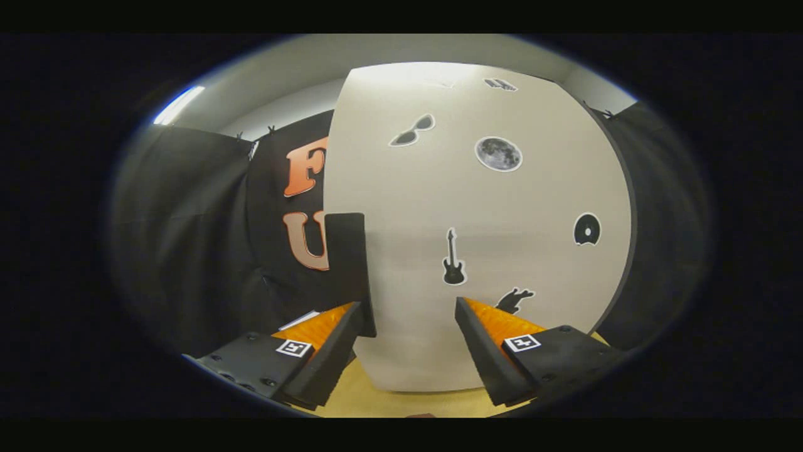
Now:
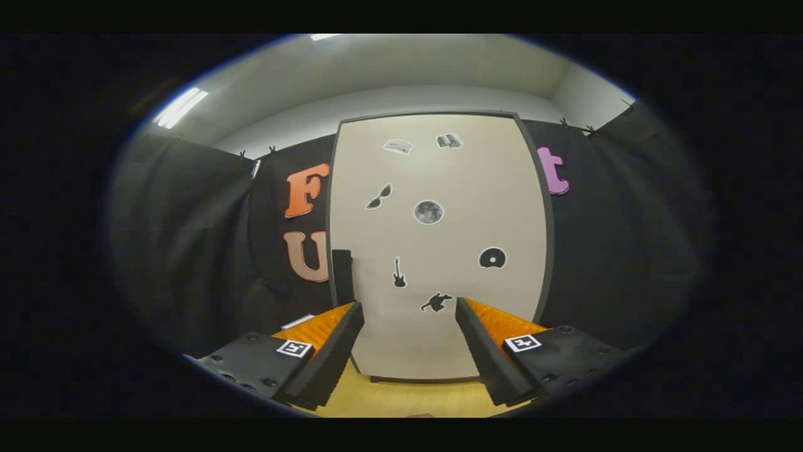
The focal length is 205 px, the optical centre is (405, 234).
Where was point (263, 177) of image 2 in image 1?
[262, 157]
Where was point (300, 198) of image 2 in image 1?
[301, 175]
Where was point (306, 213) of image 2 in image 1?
[307, 190]
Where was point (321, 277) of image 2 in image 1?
[325, 264]
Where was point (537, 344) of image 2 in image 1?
on the gripper
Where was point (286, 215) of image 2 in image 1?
[285, 194]
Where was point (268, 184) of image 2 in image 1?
[267, 164]
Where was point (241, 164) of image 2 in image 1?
[237, 146]
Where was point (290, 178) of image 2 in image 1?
[290, 155]
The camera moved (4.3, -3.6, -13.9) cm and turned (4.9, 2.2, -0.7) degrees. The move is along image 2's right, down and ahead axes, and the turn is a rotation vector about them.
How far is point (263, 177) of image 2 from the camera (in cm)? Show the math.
Same point in image 1: (262, 157)
Lens distortion: too large to triangulate
Depth by eye ≈ 116.2 cm
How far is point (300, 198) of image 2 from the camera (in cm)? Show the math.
Same point in image 1: (301, 175)
Lens distortion: too large to triangulate
Depth by eye ≈ 107.6 cm
